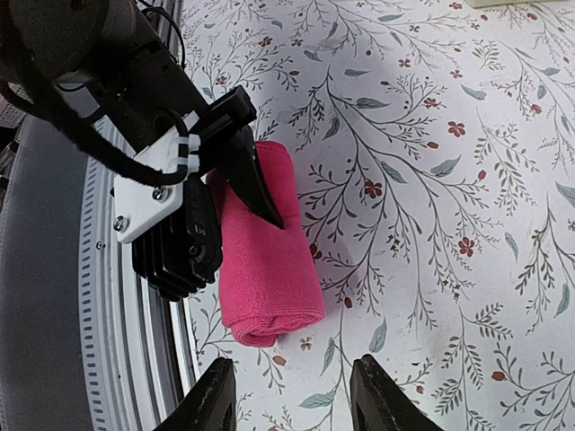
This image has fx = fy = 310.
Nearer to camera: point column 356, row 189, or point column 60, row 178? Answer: Point column 356, row 189
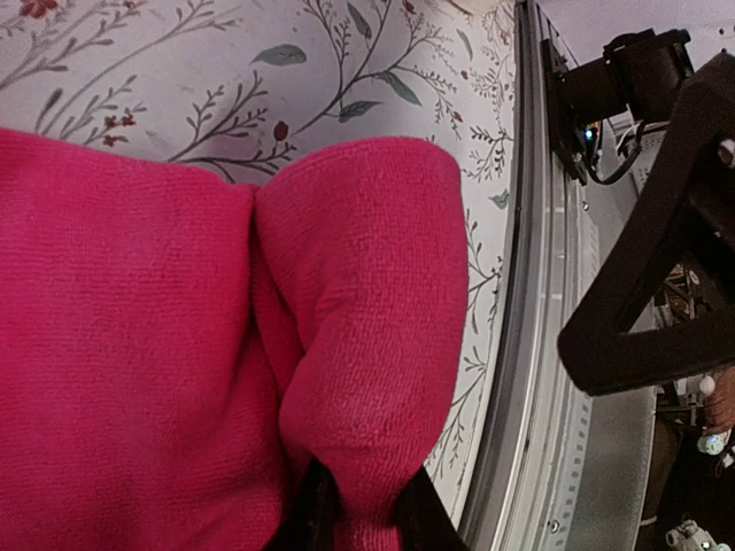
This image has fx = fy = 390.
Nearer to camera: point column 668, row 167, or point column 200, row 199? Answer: Point column 668, row 167
